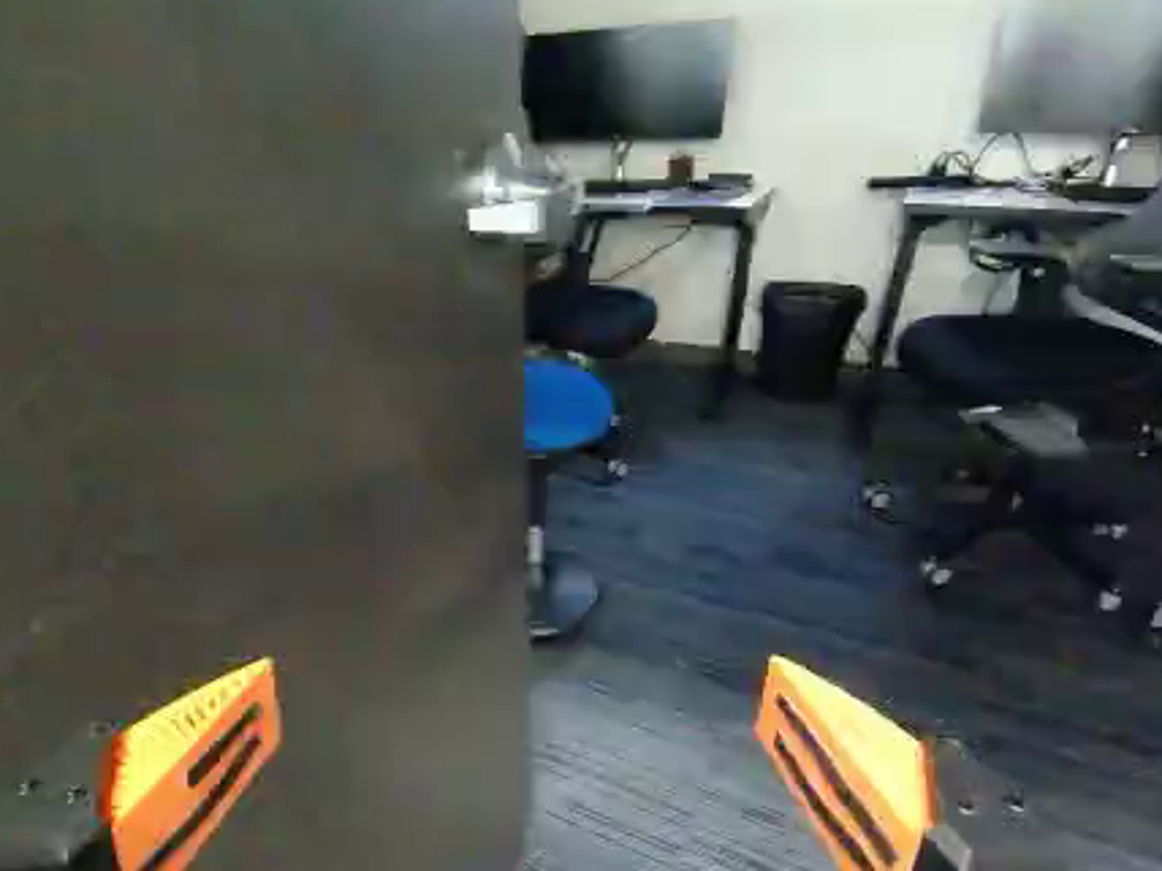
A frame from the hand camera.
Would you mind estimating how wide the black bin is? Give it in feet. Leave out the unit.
1.1

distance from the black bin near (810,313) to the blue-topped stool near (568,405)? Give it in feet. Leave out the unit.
5.5

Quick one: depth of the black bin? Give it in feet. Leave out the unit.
8.0

